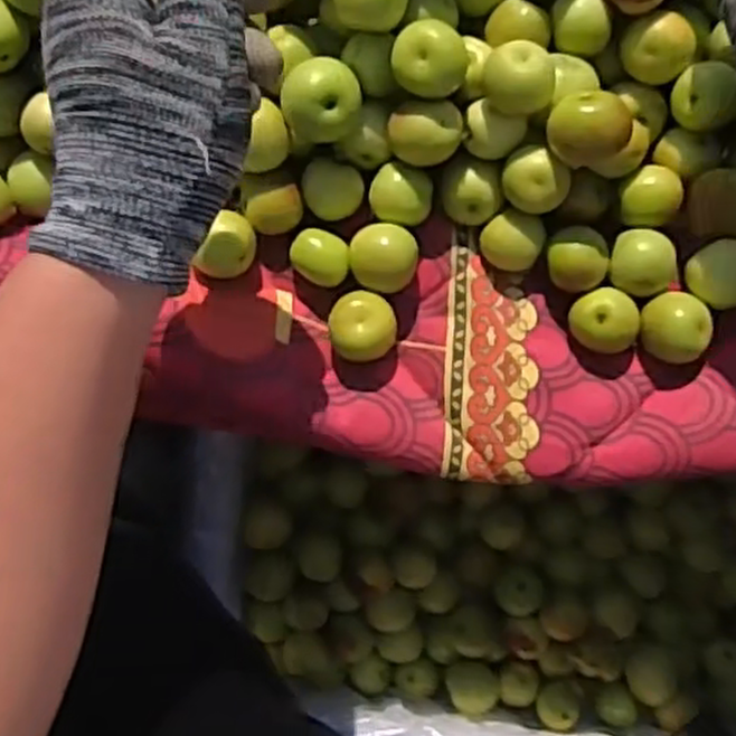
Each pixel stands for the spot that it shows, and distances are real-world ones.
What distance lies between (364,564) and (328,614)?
0.044m

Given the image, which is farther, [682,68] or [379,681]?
[379,681]

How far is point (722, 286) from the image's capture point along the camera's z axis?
1.288 feet

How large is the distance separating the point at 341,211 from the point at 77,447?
18.8 cm

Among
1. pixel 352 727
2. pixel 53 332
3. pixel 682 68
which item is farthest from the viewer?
pixel 352 727

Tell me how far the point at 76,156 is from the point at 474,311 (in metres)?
0.214

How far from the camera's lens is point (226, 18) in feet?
0.820

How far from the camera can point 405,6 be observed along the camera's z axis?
14.34 inches

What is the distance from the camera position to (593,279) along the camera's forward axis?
397mm

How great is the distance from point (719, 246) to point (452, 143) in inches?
5.23

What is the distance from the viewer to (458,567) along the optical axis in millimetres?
601

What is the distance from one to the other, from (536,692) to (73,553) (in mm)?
422

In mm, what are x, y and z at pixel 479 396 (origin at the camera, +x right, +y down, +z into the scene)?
(53, 13, 410)

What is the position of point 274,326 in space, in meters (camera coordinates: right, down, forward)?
(-0.045, -0.021, 0.407)

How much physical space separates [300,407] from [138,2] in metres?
0.205

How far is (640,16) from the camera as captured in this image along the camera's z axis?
385 mm

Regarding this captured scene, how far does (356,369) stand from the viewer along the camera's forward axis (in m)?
0.414

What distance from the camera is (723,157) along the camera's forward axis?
0.411 m

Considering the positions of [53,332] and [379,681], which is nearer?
[53,332]

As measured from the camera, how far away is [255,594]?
1.947 feet

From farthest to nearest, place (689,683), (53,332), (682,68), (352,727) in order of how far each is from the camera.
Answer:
(689,683) > (352,727) > (682,68) > (53,332)

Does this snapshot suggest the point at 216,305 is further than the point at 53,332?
Yes

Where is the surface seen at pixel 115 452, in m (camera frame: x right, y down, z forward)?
(-0.087, 0.028, 0.293)
